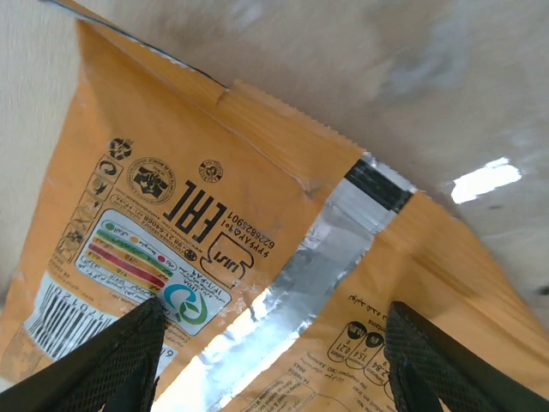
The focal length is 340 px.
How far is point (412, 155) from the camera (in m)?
0.087
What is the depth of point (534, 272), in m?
0.094
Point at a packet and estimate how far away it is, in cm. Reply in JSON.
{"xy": [254, 225], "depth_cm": 8.7}
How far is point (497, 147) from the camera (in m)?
0.081
